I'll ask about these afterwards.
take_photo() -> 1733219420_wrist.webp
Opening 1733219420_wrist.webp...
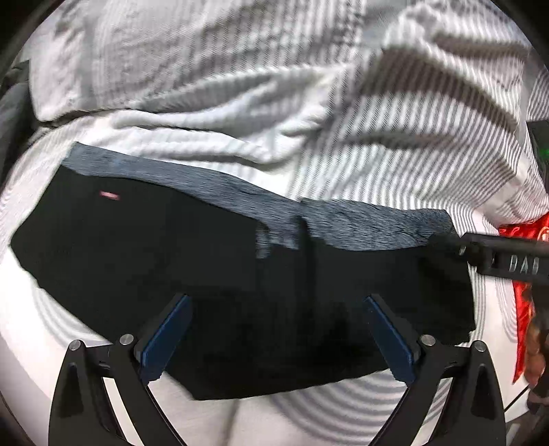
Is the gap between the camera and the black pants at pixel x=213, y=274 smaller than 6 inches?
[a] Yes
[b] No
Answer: [b] No
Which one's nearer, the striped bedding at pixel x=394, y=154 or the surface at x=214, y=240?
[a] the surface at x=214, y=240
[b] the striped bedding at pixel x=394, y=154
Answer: [a] the surface at x=214, y=240
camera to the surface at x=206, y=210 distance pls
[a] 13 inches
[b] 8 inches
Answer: [b] 8 inches
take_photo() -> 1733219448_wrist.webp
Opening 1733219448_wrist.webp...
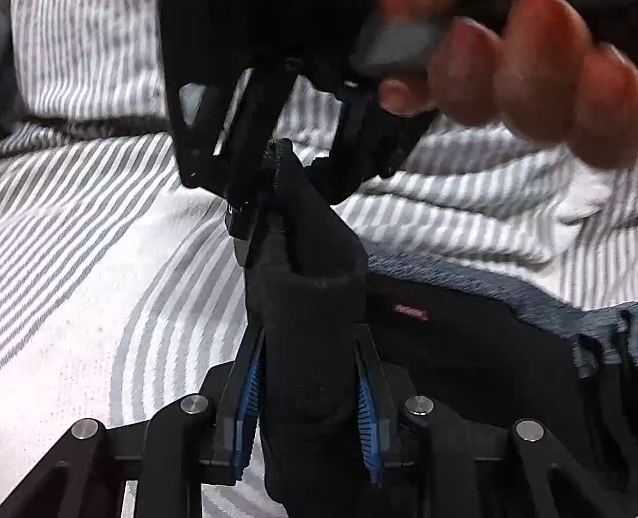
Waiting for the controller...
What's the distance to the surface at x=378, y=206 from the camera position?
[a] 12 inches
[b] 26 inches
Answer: [a] 12 inches
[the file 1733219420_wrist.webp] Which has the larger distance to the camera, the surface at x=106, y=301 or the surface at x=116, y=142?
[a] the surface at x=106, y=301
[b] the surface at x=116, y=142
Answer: [b] the surface at x=116, y=142
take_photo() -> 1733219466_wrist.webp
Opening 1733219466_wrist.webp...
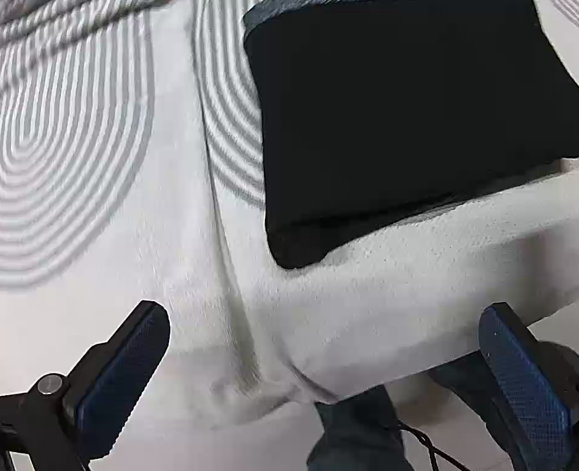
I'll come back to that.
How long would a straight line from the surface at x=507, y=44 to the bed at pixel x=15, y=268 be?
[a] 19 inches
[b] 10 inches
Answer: [a] 19 inches
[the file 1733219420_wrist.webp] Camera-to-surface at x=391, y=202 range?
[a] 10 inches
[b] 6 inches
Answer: [a] 10 inches
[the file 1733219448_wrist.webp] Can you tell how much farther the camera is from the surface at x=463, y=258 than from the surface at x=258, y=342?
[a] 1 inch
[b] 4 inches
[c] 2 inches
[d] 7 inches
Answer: [d] 7 inches
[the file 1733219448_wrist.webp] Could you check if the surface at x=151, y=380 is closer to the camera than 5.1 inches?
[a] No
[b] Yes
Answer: [a] No
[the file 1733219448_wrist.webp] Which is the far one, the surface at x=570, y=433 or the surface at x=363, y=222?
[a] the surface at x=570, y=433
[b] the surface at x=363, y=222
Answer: [b] the surface at x=363, y=222
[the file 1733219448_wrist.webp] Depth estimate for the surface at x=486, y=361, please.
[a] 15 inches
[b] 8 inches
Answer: [b] 8 inches
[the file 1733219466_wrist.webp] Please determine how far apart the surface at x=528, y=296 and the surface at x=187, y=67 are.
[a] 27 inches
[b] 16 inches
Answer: [b] 16 inches
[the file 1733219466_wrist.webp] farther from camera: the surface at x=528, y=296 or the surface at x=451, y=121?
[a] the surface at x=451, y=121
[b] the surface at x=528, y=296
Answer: [b] the surface at x=528, y=296
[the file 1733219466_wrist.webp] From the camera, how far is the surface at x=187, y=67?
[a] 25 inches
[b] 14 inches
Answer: [b] 14 inches
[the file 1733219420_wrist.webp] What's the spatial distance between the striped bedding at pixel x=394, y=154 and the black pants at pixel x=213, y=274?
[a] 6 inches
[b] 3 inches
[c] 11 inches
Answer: [c] 11 inches
